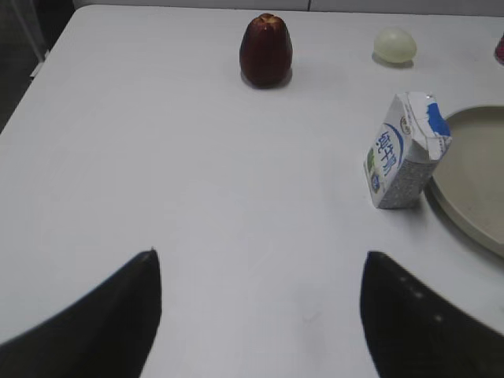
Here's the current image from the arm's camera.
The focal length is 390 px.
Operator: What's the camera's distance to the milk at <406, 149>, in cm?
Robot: 35.4 cm
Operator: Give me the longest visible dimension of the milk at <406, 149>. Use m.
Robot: 0.126 m
